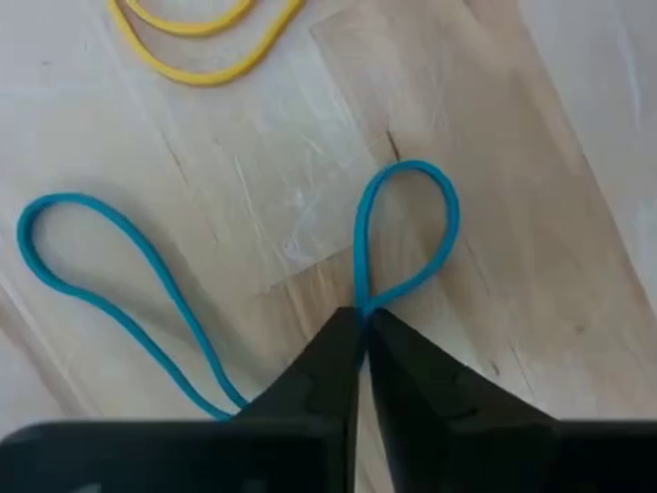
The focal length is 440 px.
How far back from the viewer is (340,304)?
0.105m

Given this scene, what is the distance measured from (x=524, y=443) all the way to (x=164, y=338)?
0.293 ft

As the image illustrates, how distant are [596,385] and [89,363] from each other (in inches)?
4.92

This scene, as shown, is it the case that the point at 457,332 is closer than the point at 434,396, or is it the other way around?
the point at 434,396

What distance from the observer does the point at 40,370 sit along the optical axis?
0.355 feet

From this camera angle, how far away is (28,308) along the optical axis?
10.6 cm

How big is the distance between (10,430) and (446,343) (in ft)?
0.369

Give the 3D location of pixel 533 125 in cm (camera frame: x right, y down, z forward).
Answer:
(4.6, -2.7, 9.9)

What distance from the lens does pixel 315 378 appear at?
0.069m

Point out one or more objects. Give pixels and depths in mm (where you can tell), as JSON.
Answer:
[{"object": "waist", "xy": [362, 295], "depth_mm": 104}, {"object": "thin blue rubber band", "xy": [409, 226]}]

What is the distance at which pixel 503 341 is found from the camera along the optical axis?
10.7 centimetres

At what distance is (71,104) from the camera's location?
0.324ft

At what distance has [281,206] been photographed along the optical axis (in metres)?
0.102

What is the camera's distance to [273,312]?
0.106 metres

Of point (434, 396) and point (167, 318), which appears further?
point (167, 318)

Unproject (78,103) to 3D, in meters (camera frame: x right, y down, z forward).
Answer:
(-0.056, -0.032, 0.099)

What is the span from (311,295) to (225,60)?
56 millimetres
